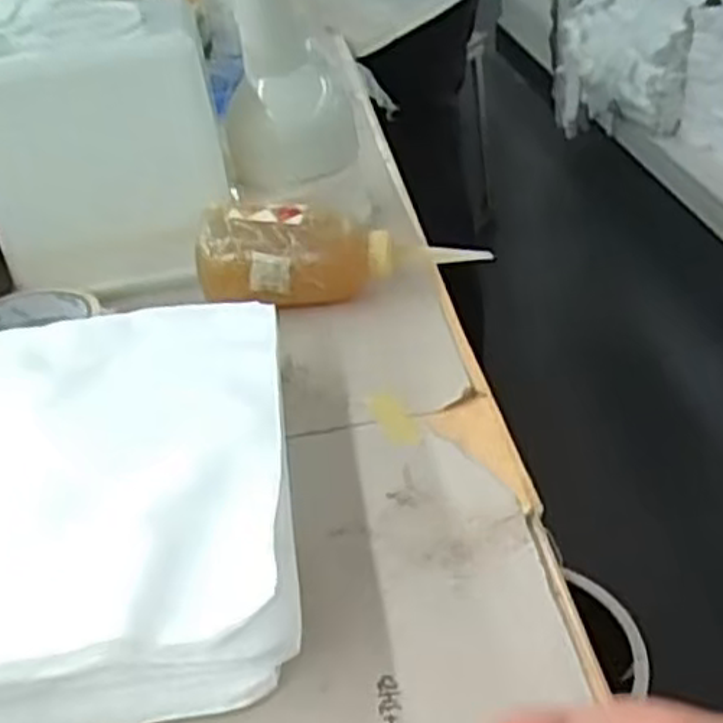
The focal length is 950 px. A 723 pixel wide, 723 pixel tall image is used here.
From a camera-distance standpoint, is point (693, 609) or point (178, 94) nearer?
point (178, 94)

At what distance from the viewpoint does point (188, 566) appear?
0.36m

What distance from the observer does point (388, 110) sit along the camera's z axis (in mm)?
999

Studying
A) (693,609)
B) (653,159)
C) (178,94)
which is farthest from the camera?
(653,159)

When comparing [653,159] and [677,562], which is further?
[653,159]

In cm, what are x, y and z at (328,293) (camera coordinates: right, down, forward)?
(-2.0, -4.2, 58.3)

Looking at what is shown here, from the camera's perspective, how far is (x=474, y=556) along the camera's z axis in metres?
0.40

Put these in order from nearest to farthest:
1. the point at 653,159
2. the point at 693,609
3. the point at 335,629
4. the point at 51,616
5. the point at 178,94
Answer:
the point at 51,616
the point at 335,629
the point at 178,94
the point at 693,609
the point at 653,159

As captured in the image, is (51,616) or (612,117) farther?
(612,117)

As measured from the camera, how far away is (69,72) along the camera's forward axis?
0.57 metres

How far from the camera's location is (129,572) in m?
0.35

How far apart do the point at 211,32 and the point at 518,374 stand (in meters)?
1.11

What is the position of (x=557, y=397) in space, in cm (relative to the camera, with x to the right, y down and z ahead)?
(40.3, 7.4, 193.6)

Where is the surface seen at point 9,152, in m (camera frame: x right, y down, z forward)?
(-0.216, -0.128, 0.590)

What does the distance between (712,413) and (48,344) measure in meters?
1.74

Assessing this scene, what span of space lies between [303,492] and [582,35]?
95.47 inches

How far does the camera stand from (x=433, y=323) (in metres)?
0.56

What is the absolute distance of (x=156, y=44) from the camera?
574mm

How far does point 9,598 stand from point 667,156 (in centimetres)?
216.8

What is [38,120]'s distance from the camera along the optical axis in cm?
58.3

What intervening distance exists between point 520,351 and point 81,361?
1457 millimetres

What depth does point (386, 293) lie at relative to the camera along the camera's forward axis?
592 mm

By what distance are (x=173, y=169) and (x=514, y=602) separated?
359 millimetres
